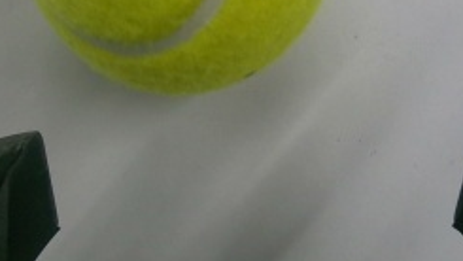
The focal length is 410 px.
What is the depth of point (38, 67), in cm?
11.9
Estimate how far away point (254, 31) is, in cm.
8.0
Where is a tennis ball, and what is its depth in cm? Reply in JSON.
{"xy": [178, 16], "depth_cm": 7.3}
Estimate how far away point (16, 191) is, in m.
0.073
